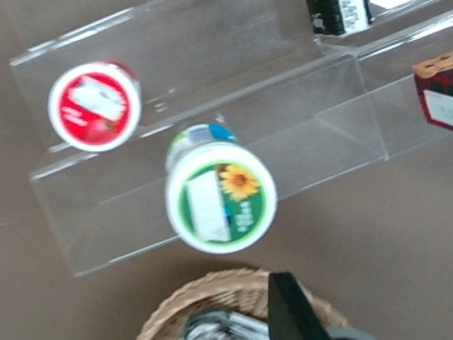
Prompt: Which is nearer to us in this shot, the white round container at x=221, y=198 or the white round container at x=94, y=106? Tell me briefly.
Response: The white round container at x=221, y=198 is closest.

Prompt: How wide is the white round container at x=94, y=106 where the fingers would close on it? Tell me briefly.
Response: I'd put it at 5.7 centimeters.

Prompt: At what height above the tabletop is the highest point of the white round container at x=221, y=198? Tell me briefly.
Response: It reaches 23.4 centimeters.

